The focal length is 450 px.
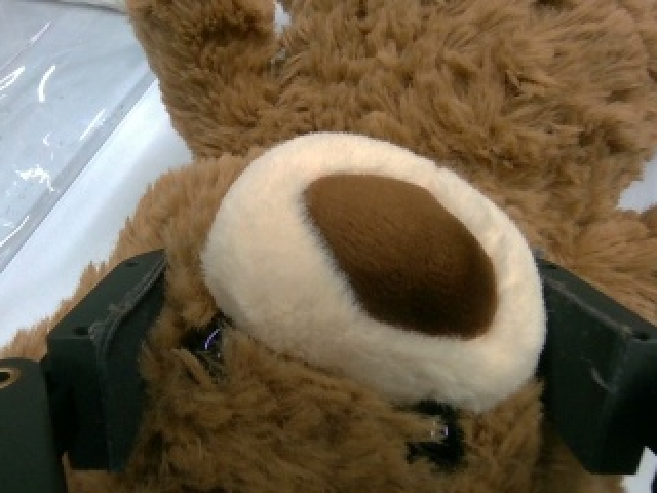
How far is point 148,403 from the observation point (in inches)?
3.07

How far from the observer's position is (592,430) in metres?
0.073

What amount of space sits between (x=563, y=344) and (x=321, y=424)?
0.045 m

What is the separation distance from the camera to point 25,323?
0.604 feet

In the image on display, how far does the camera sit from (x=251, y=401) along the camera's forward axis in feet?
0.252

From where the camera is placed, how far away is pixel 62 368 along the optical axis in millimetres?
61

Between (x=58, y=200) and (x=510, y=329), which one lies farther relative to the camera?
(x=58, y=200)

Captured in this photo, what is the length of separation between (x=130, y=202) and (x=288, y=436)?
176mm

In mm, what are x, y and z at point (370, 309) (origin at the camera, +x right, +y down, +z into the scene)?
(7, 10, 74)

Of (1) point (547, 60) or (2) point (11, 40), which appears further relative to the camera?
(2) point (11, 40)

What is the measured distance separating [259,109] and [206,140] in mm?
24

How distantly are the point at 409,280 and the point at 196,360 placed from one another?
0.041 metres

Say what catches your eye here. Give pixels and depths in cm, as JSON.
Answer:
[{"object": "cream muzzle", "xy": [274, 259], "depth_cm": 7.6}]

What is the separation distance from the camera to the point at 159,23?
148mm

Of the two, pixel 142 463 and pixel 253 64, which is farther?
pixel 253 64

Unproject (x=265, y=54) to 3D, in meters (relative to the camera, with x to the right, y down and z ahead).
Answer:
(-0.023, -0.071, 0.163)

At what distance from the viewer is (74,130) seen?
24.1 cm

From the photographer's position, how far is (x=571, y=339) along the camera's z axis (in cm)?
8.1
